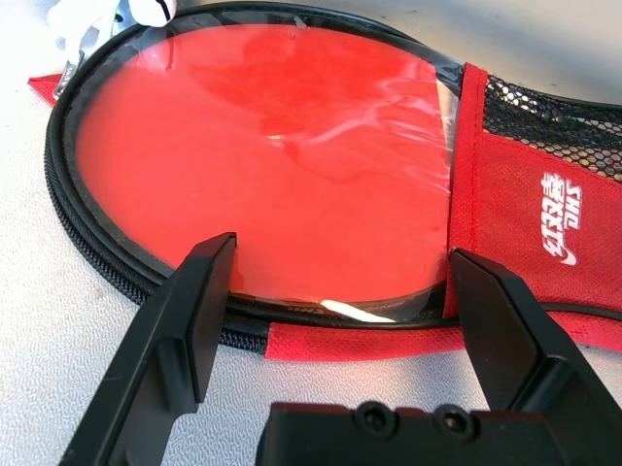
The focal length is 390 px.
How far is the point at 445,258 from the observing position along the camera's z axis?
13.3 cm

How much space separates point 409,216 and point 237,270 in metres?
0.064

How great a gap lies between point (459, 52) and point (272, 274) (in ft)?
0.687

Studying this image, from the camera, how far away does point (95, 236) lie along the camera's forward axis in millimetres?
119

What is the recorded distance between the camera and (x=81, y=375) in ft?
0.375

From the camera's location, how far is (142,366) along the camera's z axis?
0.068m

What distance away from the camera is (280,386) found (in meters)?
0.123

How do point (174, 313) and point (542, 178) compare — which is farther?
point (542, 178)

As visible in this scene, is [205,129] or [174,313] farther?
[205,129]

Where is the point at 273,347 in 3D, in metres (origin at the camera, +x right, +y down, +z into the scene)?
(-0.011, 0.032, 0.110)

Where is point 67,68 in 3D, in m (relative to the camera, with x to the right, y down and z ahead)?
(-0.113, -0.077, 0.175)

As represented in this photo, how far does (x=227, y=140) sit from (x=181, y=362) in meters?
0.094

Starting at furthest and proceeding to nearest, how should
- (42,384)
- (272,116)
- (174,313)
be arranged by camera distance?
(272,116) → (42,384) → (174,313)

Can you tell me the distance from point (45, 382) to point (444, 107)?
0.182 metres

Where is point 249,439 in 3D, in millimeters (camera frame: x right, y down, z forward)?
(-19, 61, 113)

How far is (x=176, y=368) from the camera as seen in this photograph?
78mm

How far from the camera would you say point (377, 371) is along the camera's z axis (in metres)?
0.130

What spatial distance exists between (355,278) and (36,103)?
158 millimetres

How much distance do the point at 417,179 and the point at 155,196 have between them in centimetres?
9.6

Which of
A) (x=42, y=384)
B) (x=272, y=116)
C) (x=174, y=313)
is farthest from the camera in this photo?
(x=272, y=116)

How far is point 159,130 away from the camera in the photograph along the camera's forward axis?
14.5 centimetres

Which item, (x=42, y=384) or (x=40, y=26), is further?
(x=40, y=26)

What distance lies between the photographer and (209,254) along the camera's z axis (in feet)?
0.327
